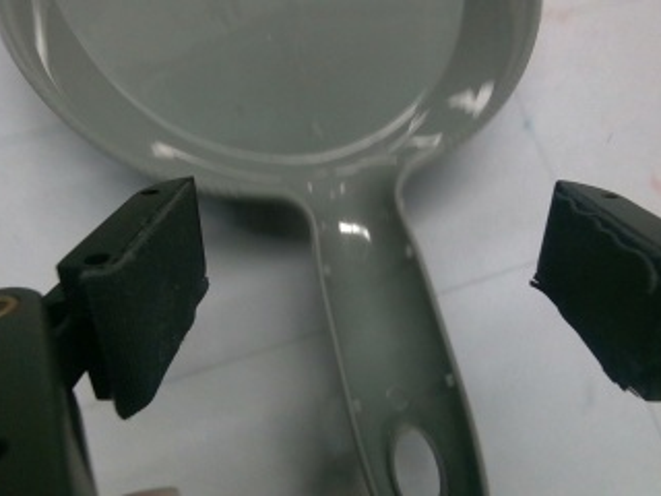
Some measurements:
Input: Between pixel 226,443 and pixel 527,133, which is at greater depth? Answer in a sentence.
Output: As for pixel 226,443 and pixel 527,133, the farther away is pixel 527,133.
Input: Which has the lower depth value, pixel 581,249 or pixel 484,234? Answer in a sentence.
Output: Looking at pixel 581,249 and pixel 484,234, the camera sits closer to pixel 581,249.
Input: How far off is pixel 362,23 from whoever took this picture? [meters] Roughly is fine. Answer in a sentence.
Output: Pixel 362,23 sits 0.17 m from the camera.
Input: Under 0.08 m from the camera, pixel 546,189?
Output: No
